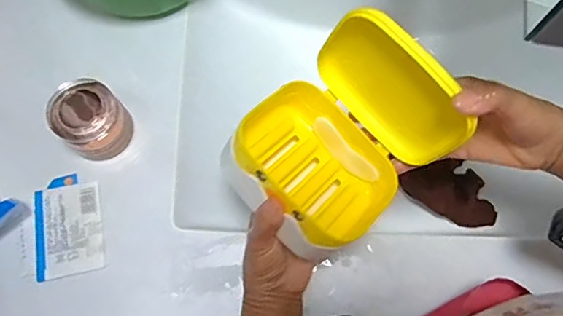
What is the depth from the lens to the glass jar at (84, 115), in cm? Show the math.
Edges: (59, 88), (123, 152)
True span across the view ≈ 8.7 cm
Span in pixels = sqrt((123 - 59)^2 + (152 - 88)^2) = 91 px
Focal length ≈ 490 px
Depth = focal length * true span / span in pixels = 490 * 8.7 / 91 = 46.8 cm
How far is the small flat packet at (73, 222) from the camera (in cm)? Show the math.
Edges: (68, 175), (68, 276)
True span across the view ≈ 9.8 cm
Span in pixels = 276 - 175 = 101 px
Depth = focal length * true span / span in pixels = 490 * 9.8 / 101 = 47.5 cm
